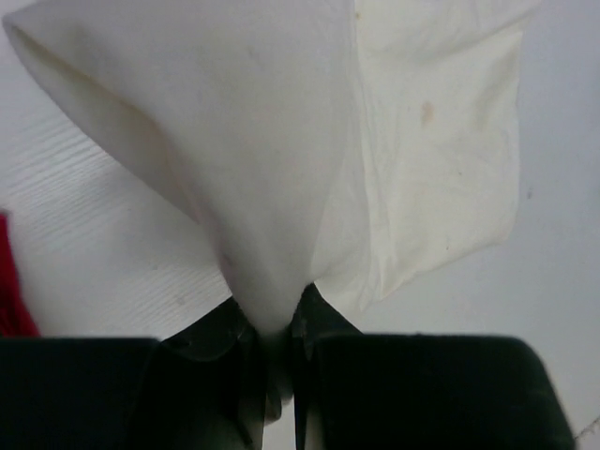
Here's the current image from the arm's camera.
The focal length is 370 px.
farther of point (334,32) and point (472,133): point (472,133)
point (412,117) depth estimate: 10.1 in
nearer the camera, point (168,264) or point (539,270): point (168,264)
